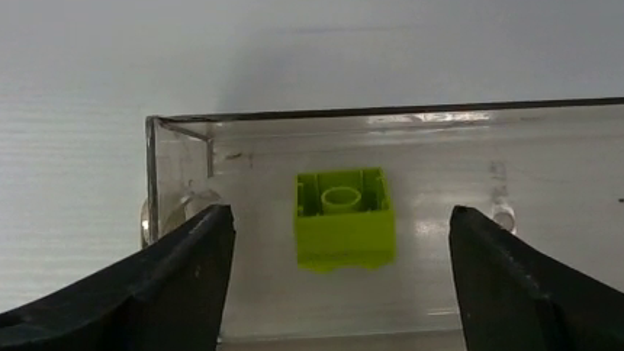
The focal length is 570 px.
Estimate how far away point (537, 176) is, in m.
0.217
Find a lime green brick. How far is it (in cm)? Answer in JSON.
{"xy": [346, 219], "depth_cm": 19.3}
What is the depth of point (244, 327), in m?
0.211
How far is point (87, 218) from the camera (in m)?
0.211
